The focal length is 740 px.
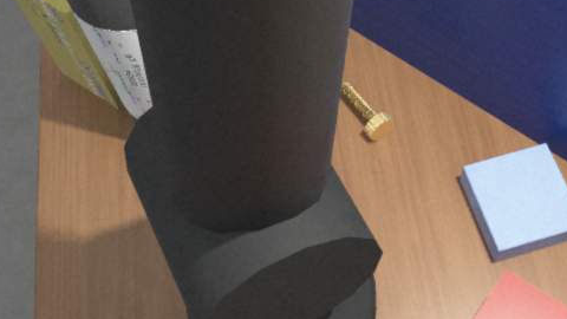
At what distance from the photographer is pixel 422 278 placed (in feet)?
1.803

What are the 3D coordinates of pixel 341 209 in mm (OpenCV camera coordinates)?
(29, 25, 362)

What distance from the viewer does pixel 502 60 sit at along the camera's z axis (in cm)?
55.2

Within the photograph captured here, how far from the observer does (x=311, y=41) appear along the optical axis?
24.9 centimetres

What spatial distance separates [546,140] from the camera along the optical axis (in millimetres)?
584

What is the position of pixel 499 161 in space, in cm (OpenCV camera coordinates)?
(16.8, 0.1, 56.6)

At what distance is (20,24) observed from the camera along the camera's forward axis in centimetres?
156.8

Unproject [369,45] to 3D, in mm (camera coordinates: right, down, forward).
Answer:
(77, -102, 665)

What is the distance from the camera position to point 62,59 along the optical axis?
2.143 ft

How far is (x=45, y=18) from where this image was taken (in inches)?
23.33

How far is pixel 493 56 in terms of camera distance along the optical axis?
557mm

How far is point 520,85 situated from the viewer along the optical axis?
558mm

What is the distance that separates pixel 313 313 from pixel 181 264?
0.089 meters
